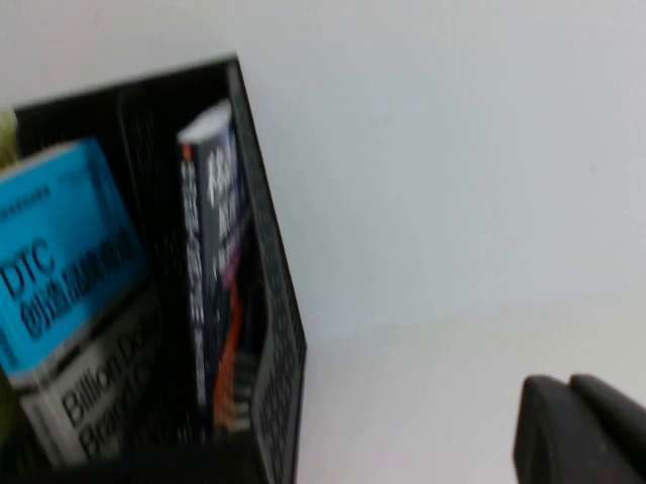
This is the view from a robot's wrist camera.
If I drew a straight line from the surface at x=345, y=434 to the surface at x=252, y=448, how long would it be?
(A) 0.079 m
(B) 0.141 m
(B)

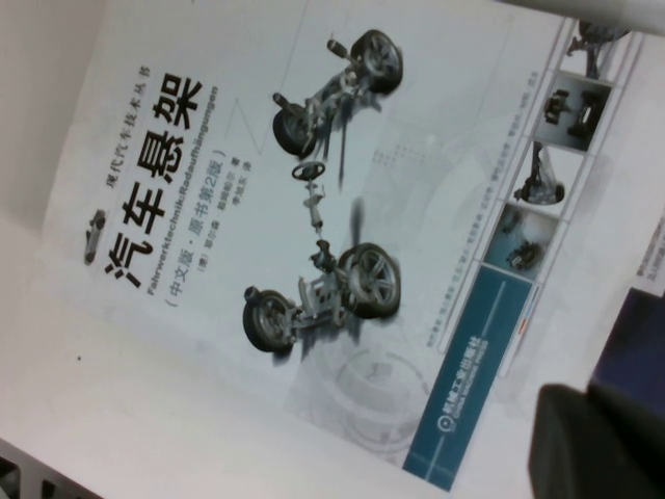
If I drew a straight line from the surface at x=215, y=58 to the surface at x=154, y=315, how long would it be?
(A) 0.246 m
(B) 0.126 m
(B)

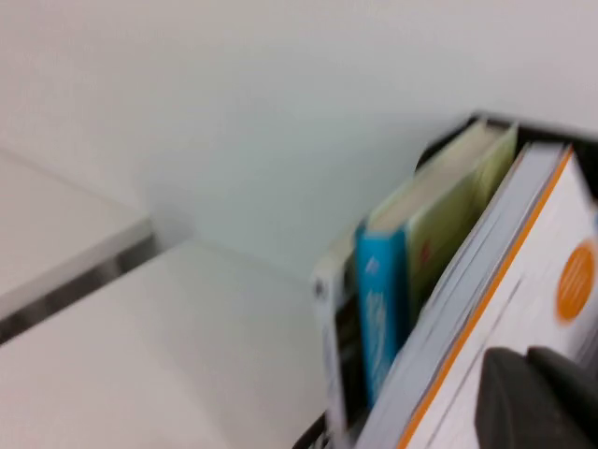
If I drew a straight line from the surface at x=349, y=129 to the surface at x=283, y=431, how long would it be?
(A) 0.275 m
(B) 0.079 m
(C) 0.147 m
(A)

